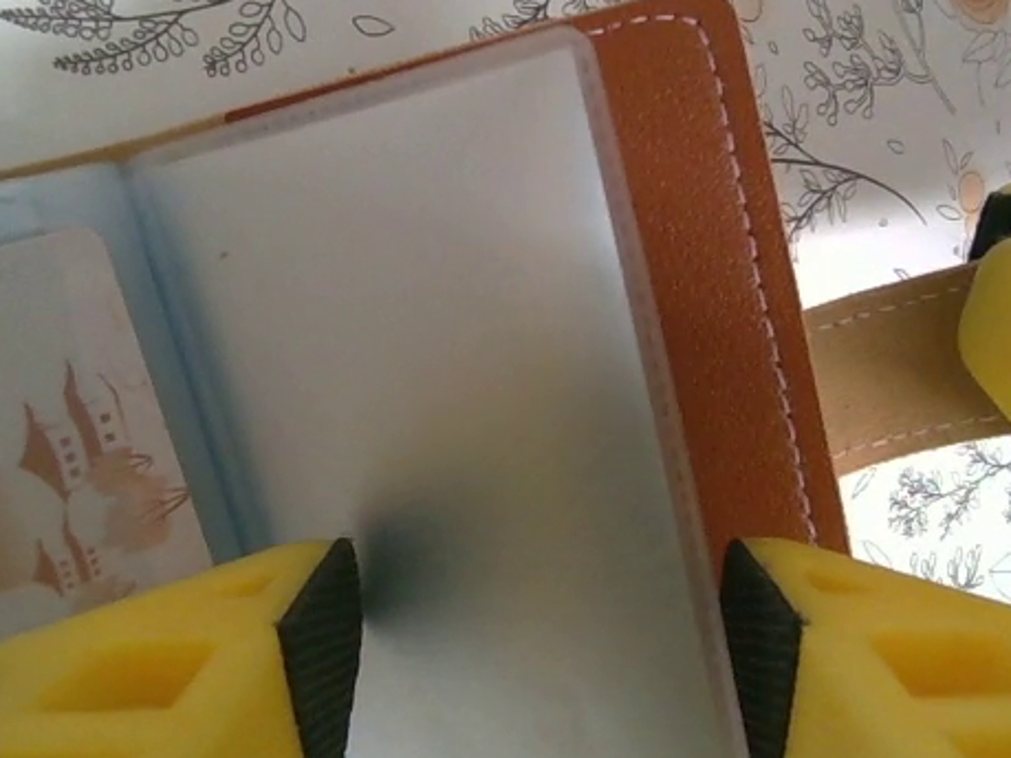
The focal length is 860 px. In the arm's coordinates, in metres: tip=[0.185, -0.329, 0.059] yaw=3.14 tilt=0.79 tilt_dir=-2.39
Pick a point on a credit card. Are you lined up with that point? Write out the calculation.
Credit card: at (1, 461)
Where the gripper would land if it went straight down: (541, 577)
Gap right in the picture: about -0.049 m
Gap up in the picture: about 0.014 m
Picture right, in the arm's axes = (cos(yaw), sin(yaw)) = (cos(3.14), sin(3.14)) = (-1.000, 0.002)
Picture up, in the arm's axes = (-sin(yaw), cos(yaw)) = (-0.002, -1.000)
Move = gap right * picture right + gap up * picture up = -0.049 * (-1.000, 0.002) + 0.014 * (-0.002, -1.000) = (0.049, -0.014) m
Target = tip + move = (0.185, -0.329) + (0.049, -0.014) = (0.234, -0.343) m
Distance to move = sqrt(0.049^2 + (-0.014)^2) = 0.051 m
Lined up (within 0.02 m)? 0.051 >= 0.02, so no
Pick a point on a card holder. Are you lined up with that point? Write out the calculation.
Card holder: at (705, 243)
Where the gripper would land if it went straight down: (541, 577)
Gap right in the picture: about 0.012 m
Gap up in the picture: about 0.036 m
Picture right, in the arm's axes = (cos(yaw), sin(yaw)) = (cos(3.14), sin(3.14)) = (-1.000, 0.002)
Picture up, in the arm's axes = (-sin(yaw), cos(yaw)) = (-0.002, -1.000)
Move = gap right * picture right + gap up * picture up = 0.012 * (-1.000, 0.002) + 0.036 * (-0.002, -1.000) = (-0.012, -0.036) m
Target = tip + move = (0.185, -0.329) + (-0.012, -0.036) = (0.173, -0.365) m
Distance to move = sqrt((-0.012)^2 + (-0.036)^2) = 0.038 m
Lined up (within 0.02 m)? 0.038 >= 0.02, so no
